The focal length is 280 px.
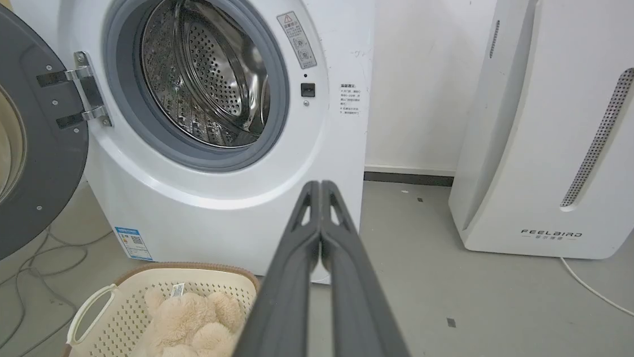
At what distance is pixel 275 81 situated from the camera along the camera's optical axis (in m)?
0.432

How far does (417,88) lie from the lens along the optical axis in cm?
86.4

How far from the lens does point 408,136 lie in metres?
0.950

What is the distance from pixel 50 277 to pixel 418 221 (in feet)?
3.491

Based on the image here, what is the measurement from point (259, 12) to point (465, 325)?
0.710 m

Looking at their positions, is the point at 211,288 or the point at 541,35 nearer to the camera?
the point at 541,35

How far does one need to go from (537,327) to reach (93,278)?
106.7cm

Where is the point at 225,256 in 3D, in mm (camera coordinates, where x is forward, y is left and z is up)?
(657, 217, -184)

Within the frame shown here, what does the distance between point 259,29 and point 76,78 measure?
342mm

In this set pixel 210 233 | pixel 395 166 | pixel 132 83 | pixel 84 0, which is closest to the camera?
pixel 84 0

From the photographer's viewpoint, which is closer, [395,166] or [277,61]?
[277,61]

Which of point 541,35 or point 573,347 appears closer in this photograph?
point 541,35

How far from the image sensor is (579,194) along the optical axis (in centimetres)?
59.7

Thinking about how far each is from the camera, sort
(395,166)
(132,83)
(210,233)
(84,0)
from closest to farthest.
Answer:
(84,0)
(132,83)
(210,233)
(395,166)

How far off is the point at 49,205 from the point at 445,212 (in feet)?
3.289

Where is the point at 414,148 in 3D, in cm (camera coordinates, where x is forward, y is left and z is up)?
(96.9, -34.1, 10.4)

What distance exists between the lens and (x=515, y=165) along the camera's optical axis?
58.6cm

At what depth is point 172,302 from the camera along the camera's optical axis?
1.671ft

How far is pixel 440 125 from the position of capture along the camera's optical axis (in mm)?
910

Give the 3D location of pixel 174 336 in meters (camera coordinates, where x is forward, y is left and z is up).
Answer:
(0.469, 0.243, -0.270)

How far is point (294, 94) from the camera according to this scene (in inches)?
17.49

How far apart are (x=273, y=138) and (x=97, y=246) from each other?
2.381ft

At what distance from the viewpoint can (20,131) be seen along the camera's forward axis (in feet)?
1.357
